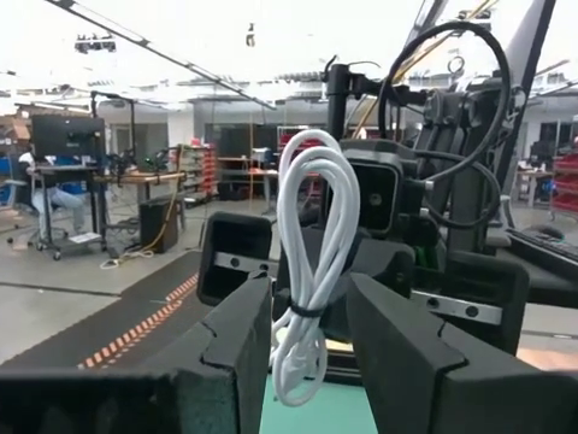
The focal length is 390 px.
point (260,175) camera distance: 5.76 metres.
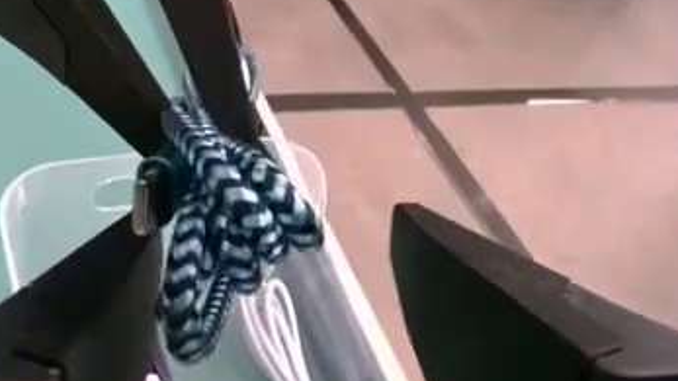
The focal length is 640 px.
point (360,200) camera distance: 1.63 metres.
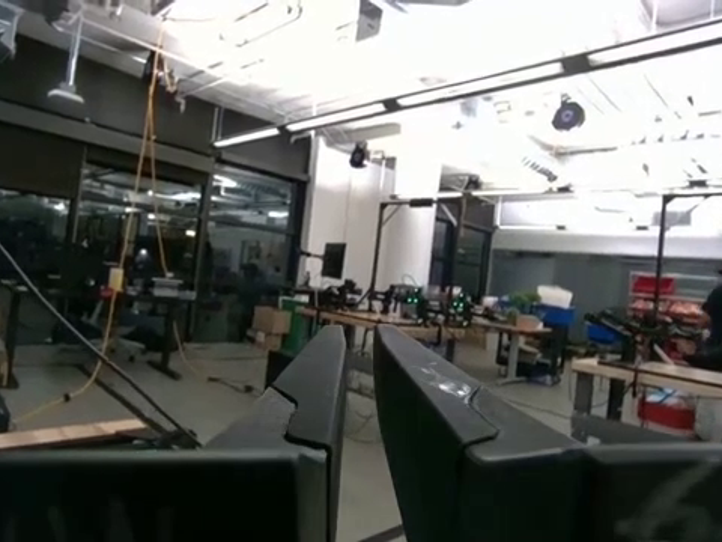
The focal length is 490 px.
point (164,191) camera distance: 4.75 metres.
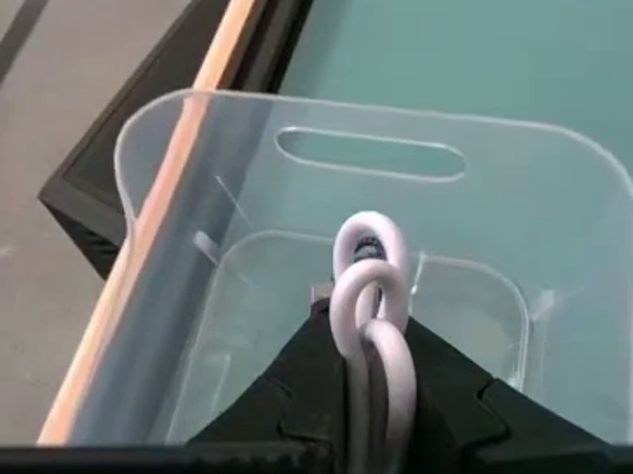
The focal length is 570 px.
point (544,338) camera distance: 0.20 metres.
